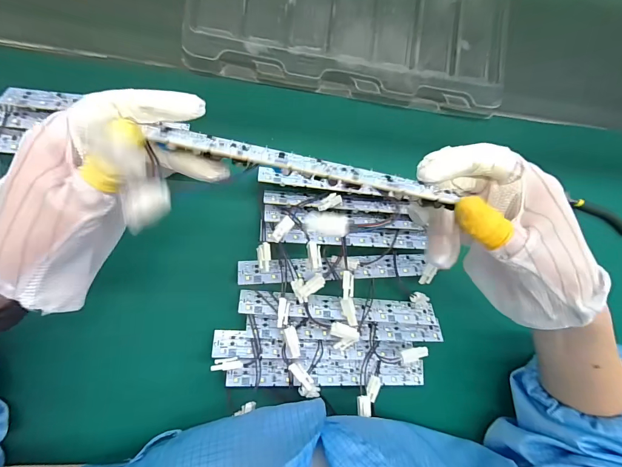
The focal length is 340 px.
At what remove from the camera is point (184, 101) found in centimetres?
18.3

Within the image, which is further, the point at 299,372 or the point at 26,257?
the point at 299,372

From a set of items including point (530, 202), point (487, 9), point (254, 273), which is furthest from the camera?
point (487, 9)

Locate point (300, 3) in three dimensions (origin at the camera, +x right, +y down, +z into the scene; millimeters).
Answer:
(-10, -225, 333)

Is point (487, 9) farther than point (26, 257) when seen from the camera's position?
Yes

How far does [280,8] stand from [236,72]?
0.263 feet

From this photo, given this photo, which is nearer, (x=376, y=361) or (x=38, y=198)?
(x=38, y=198)

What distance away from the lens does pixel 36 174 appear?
0.543ft

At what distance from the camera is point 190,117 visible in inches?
7.26

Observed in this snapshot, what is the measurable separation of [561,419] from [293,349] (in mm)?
234

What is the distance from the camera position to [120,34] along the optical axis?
403 mm

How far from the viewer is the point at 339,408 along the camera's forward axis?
33.5cm

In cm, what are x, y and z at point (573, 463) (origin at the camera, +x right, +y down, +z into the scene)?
(21.1, 18.5, 27.4)

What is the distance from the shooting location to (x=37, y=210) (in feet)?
0.539

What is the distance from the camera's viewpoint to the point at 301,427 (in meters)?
0.242

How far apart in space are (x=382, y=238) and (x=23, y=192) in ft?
0.891

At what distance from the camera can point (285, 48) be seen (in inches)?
12.56

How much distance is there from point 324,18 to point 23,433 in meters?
0.469

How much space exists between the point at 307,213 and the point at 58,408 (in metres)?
0.284

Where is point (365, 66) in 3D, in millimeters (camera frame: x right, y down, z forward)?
(52, -159, 325)

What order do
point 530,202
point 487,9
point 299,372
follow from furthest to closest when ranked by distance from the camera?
point 487,9, point 299,372, point 530,202

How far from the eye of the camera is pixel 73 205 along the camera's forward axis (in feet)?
0.542

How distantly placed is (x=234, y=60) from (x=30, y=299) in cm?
24.5
